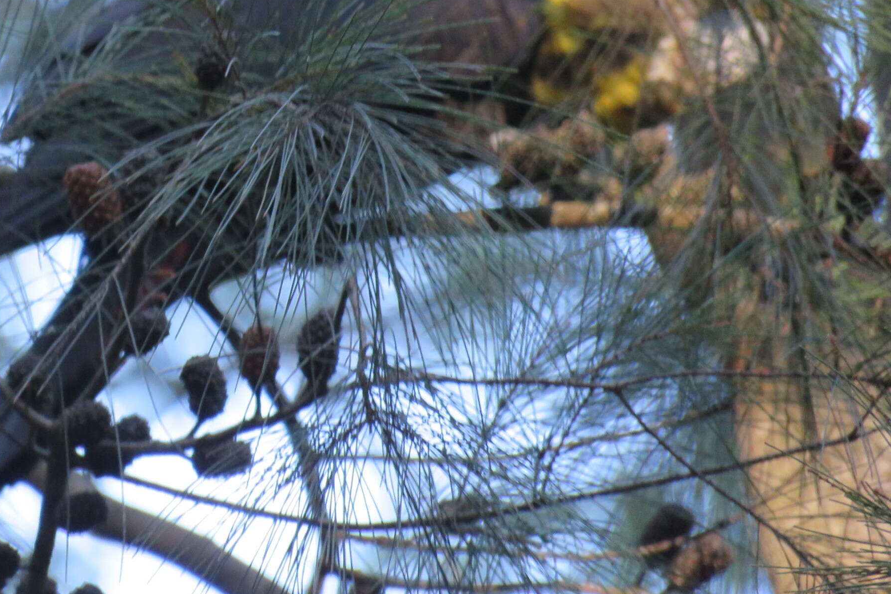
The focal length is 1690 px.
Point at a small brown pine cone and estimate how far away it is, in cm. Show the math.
Position in the image: (319, 350)
Edge pixels: (316, 395), (320, 311)
Size in the image = √((320 − 316)² + (395 − 311)²) = 84 px
Real size ≈ 3.3 cm
Distance = focal length × real size ÷ size in the image = 1690 × 3.3 ÷ 84 = 66.4 cm
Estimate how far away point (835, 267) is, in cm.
83.7
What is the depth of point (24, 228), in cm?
91.6
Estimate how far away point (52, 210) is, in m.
0.916
